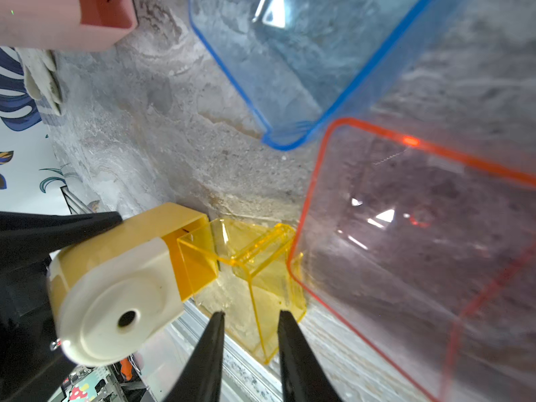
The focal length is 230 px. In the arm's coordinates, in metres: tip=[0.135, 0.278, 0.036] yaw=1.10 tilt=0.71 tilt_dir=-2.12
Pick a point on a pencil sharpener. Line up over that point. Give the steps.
Pencil sharpener: at (122, 289)
Spot straight below the gripper: (289, 288)
Offset right in the image: about -0.058 m
Offset up in the image: about 0.003 m
Image right, in the arm's axes = (cos(yaw), sin(yaw)) = (cos(1.10), sin(1.10)) = (0.454, 0.891)
Image up, in the arm's axes = (-sin(yaw), cos(yaw)) = (-0.891, 0.454)
Move = offset right * image right + offset up * image up = -0.058 * (0.454, 0.891) + 0.003 * (-0.891, 0.454) = (-0.029, -0.050) m
New position = tip + move = (0.135, 0.278) + (-0.029, -0.050) = (0.106, 0.228) m
Length of the move = sqrt((-0.029)^2 + (-0.050)^2) = 0.058 m
Lined up already (within 0.02 m)? 0.058 >= 0.02, so no
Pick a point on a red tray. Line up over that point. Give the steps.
Red tray: at (428, 260)
Spot straight below the gripper: (289, 288)
Offset right in the image: about 0.047 m
Offset up in the image: about 0.038 m
Image right, in the arm's axes = (cos(yaw), sin(yaw)) = (cos(1.10), sin(1.10)) = (0.454, 0.891)
Image up, in the arm's axes = (-sin(yaw), cos(yaw)) = (-0.891, 0.454)
Move = offset right * image right + offset up * image up = 0.047 * (0.454, 0.891) + 0.038 * (-0.891, 0.454) = (-0.013, 0.059) m
New position = tip + move = (0.135, 0.278) + (-0.013, 0.059) = (0.122, 0.337) m
Length of the move = sqrt((-0.013)^2 + 0.059^2) = 0.060 m
Lined up already (within 0.02 m)? 0.060 >= 0.02, so no
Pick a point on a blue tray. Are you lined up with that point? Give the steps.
Blue tray: at (289, 70)
Spot straight below the gripper: (289, 288)
Offset right in the image: about -0.008 m
Offset up in the image: about 0.091 m
Image right, in the arm's axes = (cos(yaw), sin(yaw)) = (cos(1.10), sin(1.10)) = (0.454, 0.891)
Image up, in the arm's axes = (-sin(yaw), cos(yaw)) = (-0.891, 0.454)
Move = offset right * image right + offset up * image up = -0.008 * (0.454, 0.891) + 0.091 * (-0.891, 0.454) = (-0.085, 0.034) m
New position = tip + move = (0.135, 0.278) + (-0.085, 0.034) = (0.050, 0.312) m
Length of the move = sqrt((-0.085)^2 + 0.034^2) = 0.092 m
Lined up (within 0.02 m)? 0.092 >= 0.02, so no
